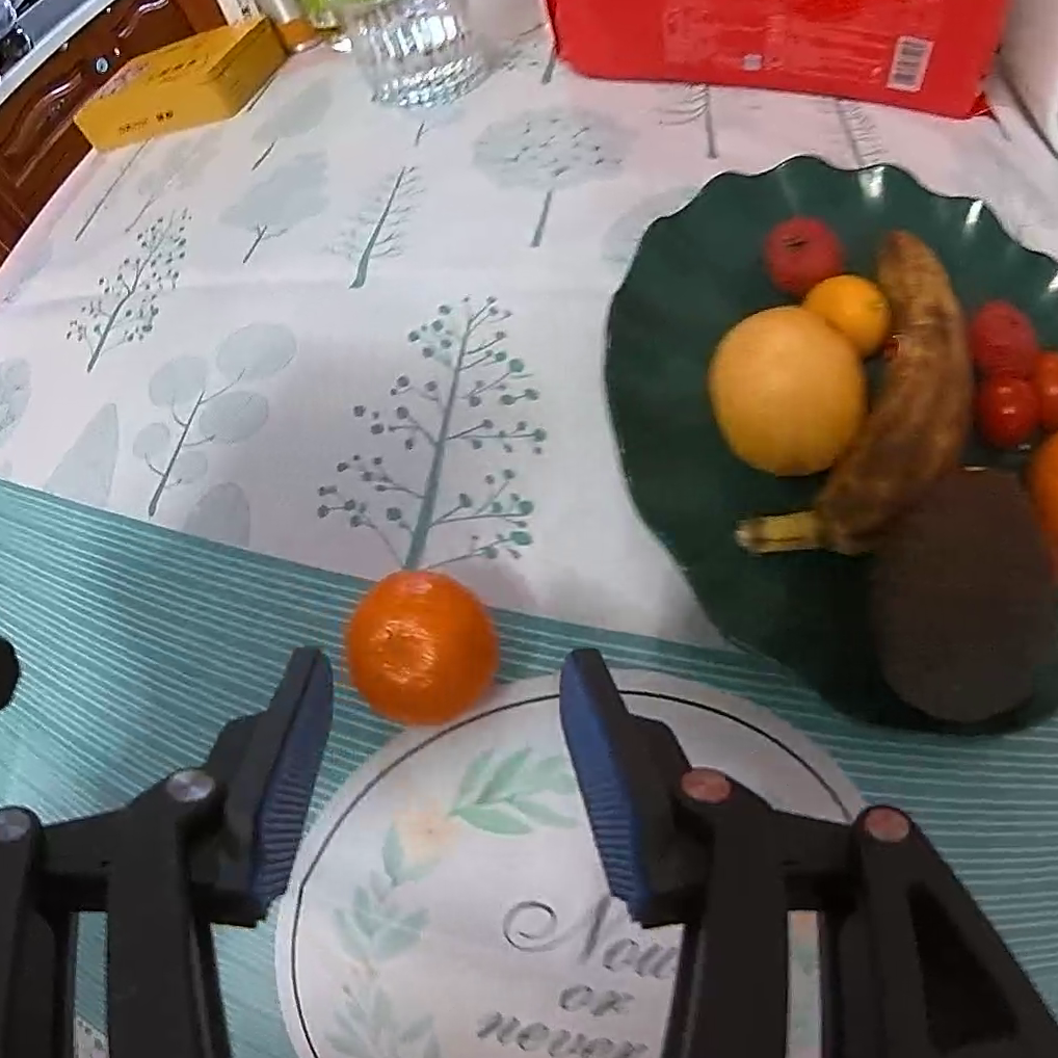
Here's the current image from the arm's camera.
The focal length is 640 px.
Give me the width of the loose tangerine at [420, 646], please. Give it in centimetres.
The loose tangerine at [420, 646]: about 4.5 centimetres.
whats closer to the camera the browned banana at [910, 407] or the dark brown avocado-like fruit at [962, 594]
The dark brown avocado-like fruit is nearer.
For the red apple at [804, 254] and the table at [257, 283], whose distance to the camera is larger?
The table is farther.
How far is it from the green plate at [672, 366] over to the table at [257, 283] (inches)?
~8.4 inches
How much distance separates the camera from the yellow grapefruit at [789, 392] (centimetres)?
16.2 centimetres from the camera.
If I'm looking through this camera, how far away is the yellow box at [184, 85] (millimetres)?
Depth: 389 millimetres.
